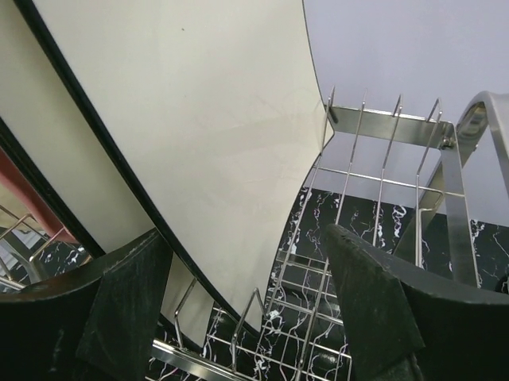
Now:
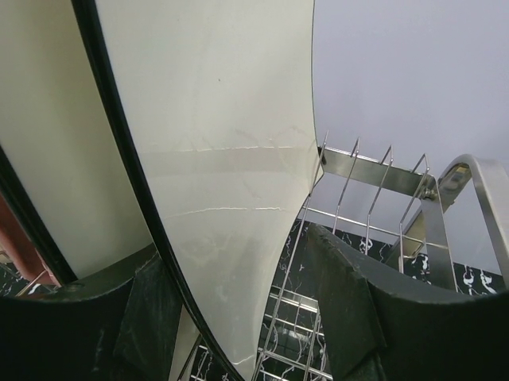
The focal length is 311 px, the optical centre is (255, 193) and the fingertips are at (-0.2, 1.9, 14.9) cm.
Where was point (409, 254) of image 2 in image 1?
[429, 207]
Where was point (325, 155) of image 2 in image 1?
[335, 113]
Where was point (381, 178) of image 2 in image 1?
[394, 131]
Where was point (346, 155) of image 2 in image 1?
[356, 111]
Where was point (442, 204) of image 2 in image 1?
[460, 152]
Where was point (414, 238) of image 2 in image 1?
[433, 189]
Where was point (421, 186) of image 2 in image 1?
[438, 135]
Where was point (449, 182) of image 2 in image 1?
[468, 126]
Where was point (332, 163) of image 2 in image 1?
[342, 120]
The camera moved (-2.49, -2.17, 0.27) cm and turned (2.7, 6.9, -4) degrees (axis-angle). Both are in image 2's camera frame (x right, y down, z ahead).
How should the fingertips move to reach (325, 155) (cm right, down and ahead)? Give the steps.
In image 1: (335, 113)
Lens distortion: small
Corrected for the turn = (335, 113) rotated by (-2.7, -6.9, 4) degrees = (300, 134)
Disparity in x = 300 - 325 = -25 px
Pixels from centre = 300 - 255 = 45 px
Depth = (focal length * move right - pixels from centre * move ahead) / disparity = (311 * (-2.49) - 45 * 0.27) / (-25) = (-774.39 - 12.15) / (-25) = -786.54 / (-25) = 31.5 cm
Right of the camera = (x - centre x) * depth / focal length = (325 - 255) * 31.5 / 311 = 7.1 cm
Down from the camera = (y - centre y) * depth / focal length = (155 - 193) * 31.5 / 311 = -3.8 cm
From the fingertips = (right, down, depth) - fingertips = (7.1, -3.8, 31.5) - (-0.2, 1.9, 14.9) = (7.3, -5.7, 16.6) cm
Is that point where the fingertips would close? no
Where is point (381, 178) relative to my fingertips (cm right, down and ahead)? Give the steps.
In image 1: (394, 131)
Lens distortion: small
Corrected for the turn = (394, 131) rotated by (-2.7, -6.9, 4) degrees = (354, 157)
Disparity in x = 354 - 381 = -27 px
Pixels from centre = 354 - 255 = 99 px
Depth = (focal length * move right - pixels from centre * move ahead) / disparity = (311 * (-2.49) - 99 * 0.27) / (-27) = (-774.39 - 26.73) / (-27) = -801.12 / (-27) = 29.7 cm
Right of the camera = (x - centre x) * depth / focal length = (381 - 255) * 29.7 / 311 = 12.0 cm
Down from the camera = (y - centre y) * depth / focal length = (178 - 193) * 29.7 / 311 = -1.4 cm
From the fingertips = (right, down, depth) - fingertips = (12.0, -1.4, 29.7) - (-0.2, 1.9, 14.9) = (12.2, -3.3, 14.8) cm
Is that point where the fingertips would close? no
